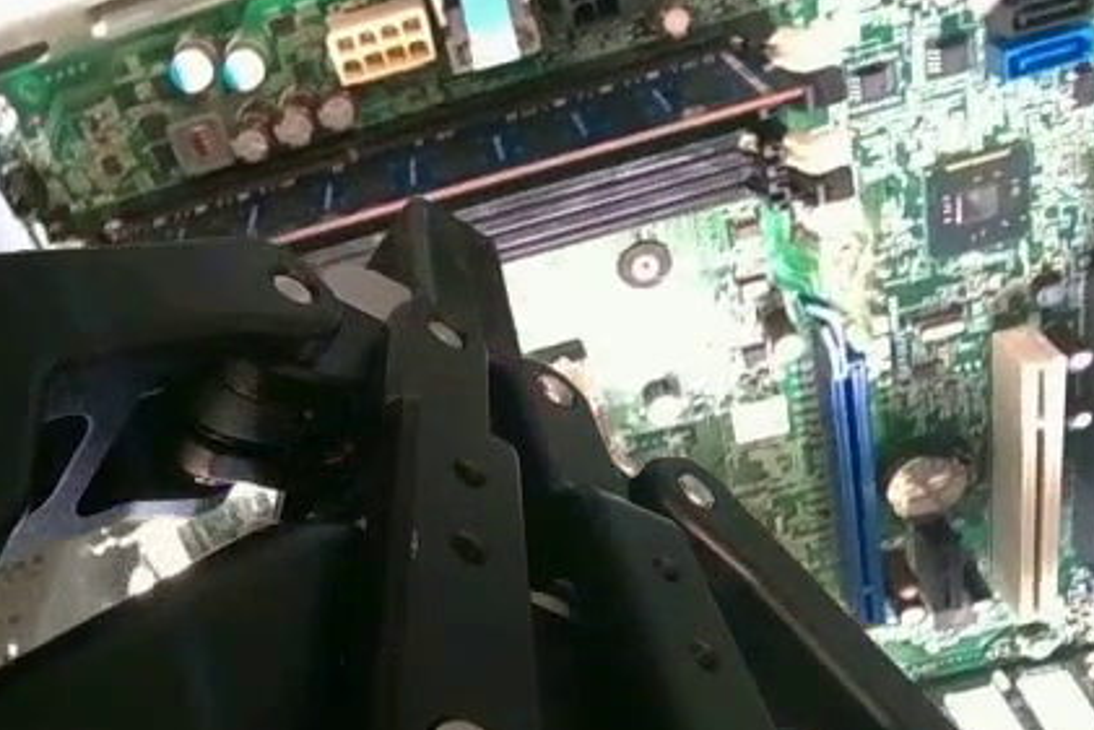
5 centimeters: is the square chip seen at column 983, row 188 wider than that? no
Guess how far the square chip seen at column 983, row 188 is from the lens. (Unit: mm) approximately 216 millimeters
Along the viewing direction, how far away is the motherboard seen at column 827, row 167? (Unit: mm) approximately 194 millimeters
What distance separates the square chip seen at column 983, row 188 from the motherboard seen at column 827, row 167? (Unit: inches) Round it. approximately 2 inches
